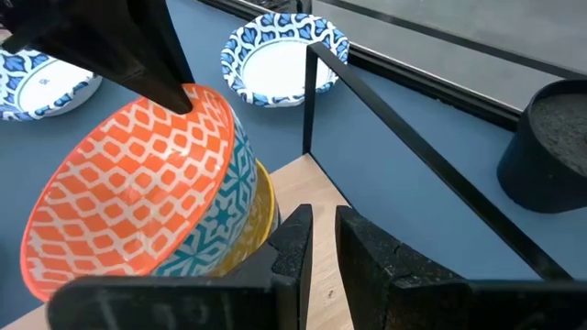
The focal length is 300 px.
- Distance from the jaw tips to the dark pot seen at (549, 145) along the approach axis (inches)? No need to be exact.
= 6
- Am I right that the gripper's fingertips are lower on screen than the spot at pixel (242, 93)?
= yes
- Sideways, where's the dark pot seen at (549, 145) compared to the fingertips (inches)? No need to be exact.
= right by 9
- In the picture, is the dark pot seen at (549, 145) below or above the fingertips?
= above
